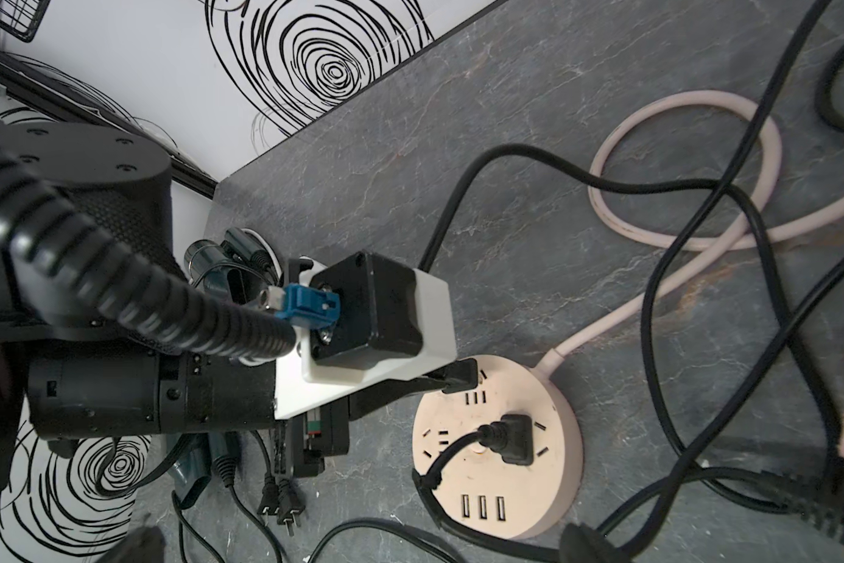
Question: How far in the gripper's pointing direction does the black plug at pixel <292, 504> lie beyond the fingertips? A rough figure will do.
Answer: approximately 22 centimetres

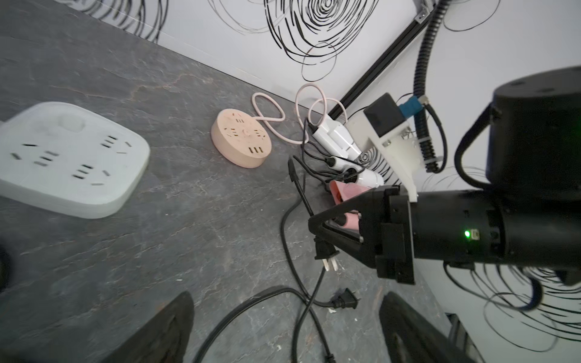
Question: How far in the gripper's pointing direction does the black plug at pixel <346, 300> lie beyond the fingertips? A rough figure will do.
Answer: approximately 15 centimetres

